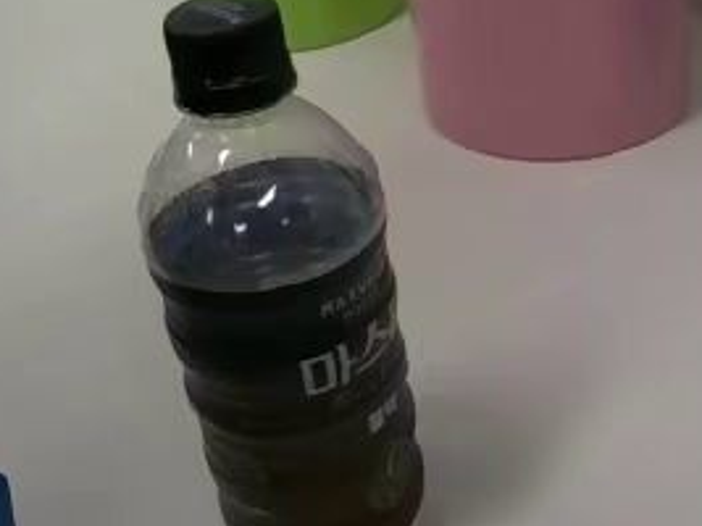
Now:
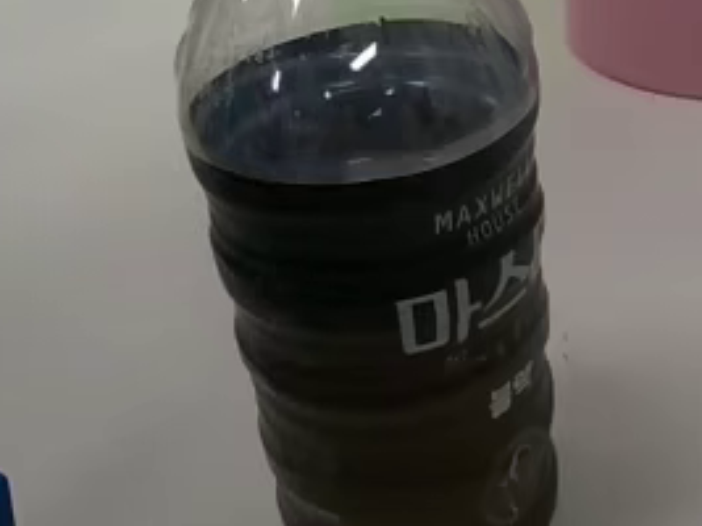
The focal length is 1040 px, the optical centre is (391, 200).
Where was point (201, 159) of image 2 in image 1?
[160, 276]
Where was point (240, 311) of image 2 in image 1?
[188, 372]
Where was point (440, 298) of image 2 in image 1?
[328, 357]
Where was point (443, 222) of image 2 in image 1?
[327, 308]
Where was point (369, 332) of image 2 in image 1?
[282, 383]
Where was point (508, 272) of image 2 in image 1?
[373, 335]
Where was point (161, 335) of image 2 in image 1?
[111, 388]
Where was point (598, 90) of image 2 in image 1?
[450, 157]
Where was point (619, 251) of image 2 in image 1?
[467, 294]
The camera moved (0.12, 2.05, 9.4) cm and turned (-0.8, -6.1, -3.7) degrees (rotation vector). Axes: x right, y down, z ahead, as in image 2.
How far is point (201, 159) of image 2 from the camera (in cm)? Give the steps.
Same point in image 1: (160, 276)
Lens distortion: small
Without the rotation = (160, 276) rotated by (0.8, 6.1, 3.7) degrees = (270, 249)
Disparity in y = 249 - 159 = 90 px
Pixels from centre = 249 - 200 = 49 px
Depth = (focal length * move down - pixels from centre * move ahead) / disparity = (1040 * 2.05 - 49 * 9.4) / 90 = (2132 - 460.6) / 90 = 1671.4 / 90 = 18.6 cm
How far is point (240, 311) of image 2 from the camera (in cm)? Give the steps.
Same point in image 1: (188, 372)
Lens distortion: small
Without the rotation = (188, 372) rotated by (0.8, 6.1, 3.7) degrees = (291, 345)
Disparity in x = 291 - 240 = 51 px
Pixels from centre = 291 - 391 = -100 px
Depth = (focal length * move right - pixels from centre * move ahead) / disparity = (1040 * 0.12 - (-100) * 9.4) / 51 = (124.8 - (-940)) / 51 = 1064.8 / 51 = 20.9 cm
